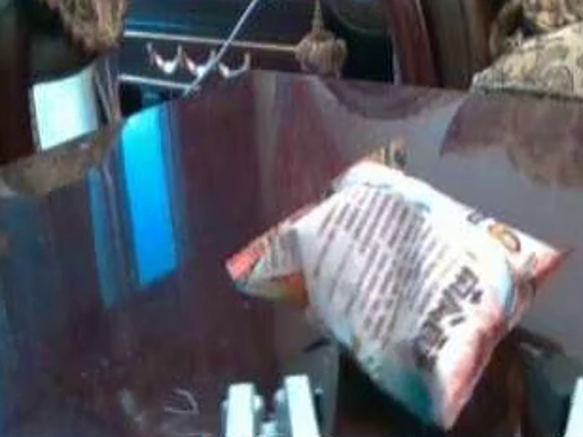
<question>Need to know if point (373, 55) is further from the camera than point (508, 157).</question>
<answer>yep</answer>
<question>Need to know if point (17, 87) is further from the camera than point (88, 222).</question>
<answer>yep</answer>
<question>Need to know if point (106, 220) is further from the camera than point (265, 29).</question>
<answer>nope</answer>
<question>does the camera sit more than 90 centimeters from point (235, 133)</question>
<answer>nope</answer>
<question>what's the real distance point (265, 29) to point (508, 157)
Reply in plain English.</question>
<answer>I get 95.4 centimeters.</answer>
